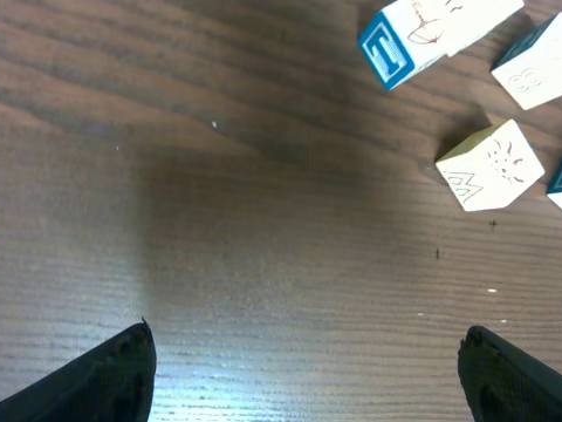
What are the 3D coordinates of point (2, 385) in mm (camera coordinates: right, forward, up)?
(-106, 152, -67)

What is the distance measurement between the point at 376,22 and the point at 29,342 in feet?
0.65

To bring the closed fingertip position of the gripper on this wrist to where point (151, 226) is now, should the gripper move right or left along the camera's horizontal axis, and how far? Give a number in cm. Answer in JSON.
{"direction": "left", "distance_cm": 6.1}

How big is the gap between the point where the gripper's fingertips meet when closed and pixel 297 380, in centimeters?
8.8

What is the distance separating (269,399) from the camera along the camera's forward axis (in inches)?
6.66

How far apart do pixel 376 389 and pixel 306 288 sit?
60mm

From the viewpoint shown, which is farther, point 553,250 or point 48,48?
point 553,250

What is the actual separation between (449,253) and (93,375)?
170 millimetres

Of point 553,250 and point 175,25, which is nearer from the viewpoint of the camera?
point 175,25

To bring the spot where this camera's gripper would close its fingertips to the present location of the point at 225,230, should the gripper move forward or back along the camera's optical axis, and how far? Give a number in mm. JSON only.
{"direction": "forward", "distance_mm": 76}

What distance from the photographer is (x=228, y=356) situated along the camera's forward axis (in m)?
0.17

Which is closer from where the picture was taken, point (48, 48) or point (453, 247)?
point (48, 48)

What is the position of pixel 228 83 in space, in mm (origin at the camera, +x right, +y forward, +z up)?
(-24, 177, 58)

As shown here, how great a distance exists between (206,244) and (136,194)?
36mm

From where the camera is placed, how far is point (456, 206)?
194 mm

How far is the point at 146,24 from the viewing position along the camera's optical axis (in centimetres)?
17.2

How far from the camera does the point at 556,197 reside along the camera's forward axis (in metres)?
0.20

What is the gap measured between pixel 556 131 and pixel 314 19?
0.15m

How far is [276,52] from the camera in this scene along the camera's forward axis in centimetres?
18.2

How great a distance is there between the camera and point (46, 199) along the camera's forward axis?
160 mm

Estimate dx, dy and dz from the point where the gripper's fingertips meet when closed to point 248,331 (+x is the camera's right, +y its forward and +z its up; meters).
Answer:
(-0.020, 0.075, -0.019)

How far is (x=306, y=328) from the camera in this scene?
175 mm

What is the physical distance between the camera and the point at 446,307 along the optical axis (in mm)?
188

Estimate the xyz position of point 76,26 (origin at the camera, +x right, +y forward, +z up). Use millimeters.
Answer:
(-86, 167, 78)

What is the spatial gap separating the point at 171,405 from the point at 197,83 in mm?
139
